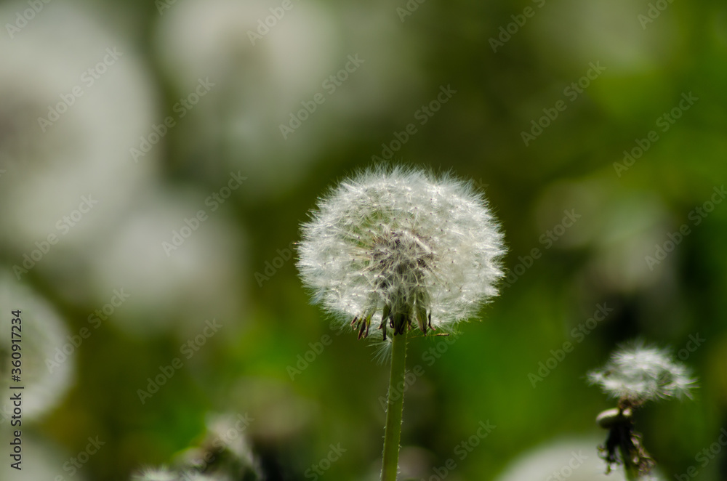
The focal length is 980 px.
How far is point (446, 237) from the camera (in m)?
0.22
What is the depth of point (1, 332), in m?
0.26
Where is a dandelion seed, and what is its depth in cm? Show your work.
Location: (401, 251)
Endpoints: (299, 254), (504, 250)
Size in pixels = sqrt((504 - 299)**2 + (254 - 250)**2) = 205 px
True size ~ 4.5 cm
Distance = focal length * true size / size in pixels = 980 * 4.5 / 205 = 21.5 cm
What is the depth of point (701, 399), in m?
0.30
